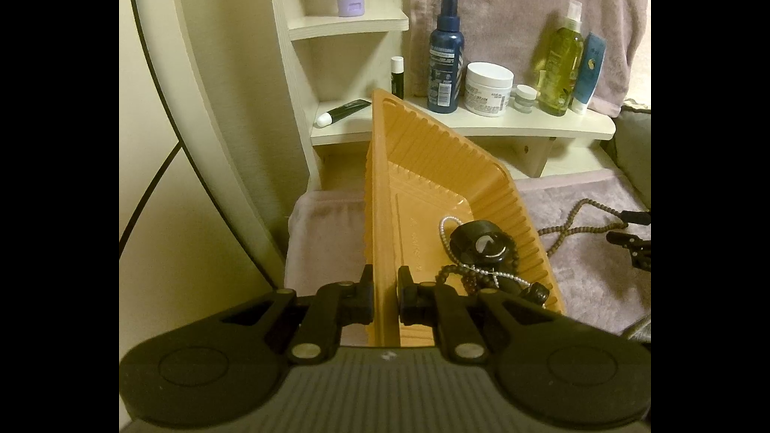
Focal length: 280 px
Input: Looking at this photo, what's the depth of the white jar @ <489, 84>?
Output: About 30.3 cm
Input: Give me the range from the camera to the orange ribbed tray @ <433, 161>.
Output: About 31.8 cm
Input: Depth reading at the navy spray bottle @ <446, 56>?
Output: About 28.1 cm
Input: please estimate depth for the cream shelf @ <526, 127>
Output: About 32.3 cm
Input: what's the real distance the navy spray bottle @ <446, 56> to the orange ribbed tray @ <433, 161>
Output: About 12.7 cm
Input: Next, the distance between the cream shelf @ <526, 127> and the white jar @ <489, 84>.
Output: About 7.7 cm
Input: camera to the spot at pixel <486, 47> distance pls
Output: About 31.0 cm
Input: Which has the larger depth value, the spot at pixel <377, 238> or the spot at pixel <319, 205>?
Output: The spot at pixel <319, 205>
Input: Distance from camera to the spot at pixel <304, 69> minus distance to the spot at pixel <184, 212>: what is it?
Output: About -5.8 cm
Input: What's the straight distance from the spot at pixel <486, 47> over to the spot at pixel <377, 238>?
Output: About 32.4 cm
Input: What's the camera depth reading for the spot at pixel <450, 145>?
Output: About 30.9 cm
